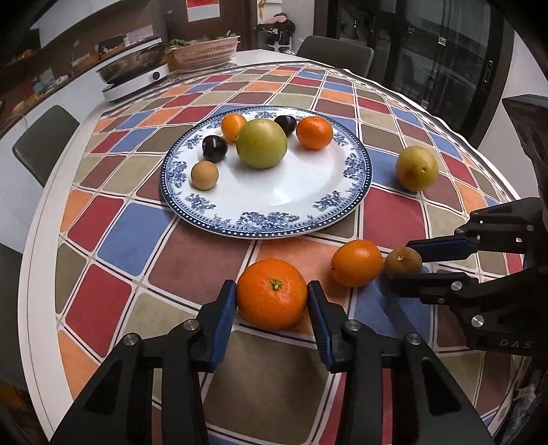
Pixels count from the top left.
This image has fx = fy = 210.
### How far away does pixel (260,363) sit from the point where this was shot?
It's roughly 4.3 inches from the lens.

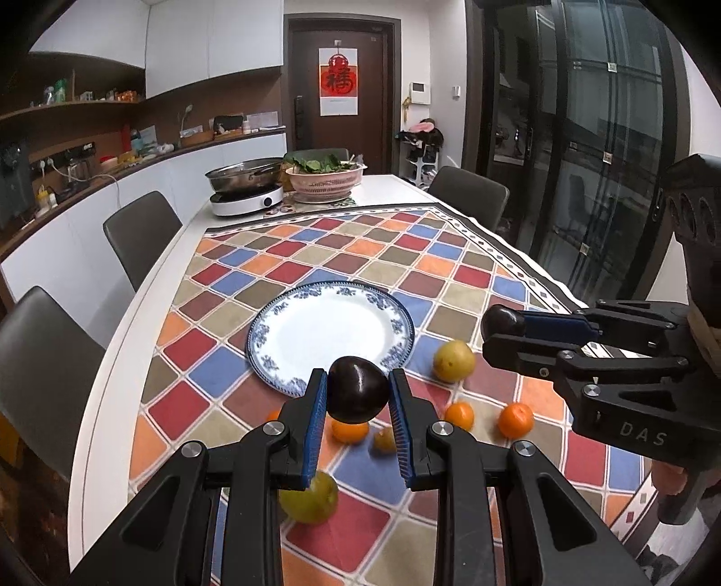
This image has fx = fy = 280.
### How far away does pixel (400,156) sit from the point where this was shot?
It's roughly 84.8 inches from the lens.

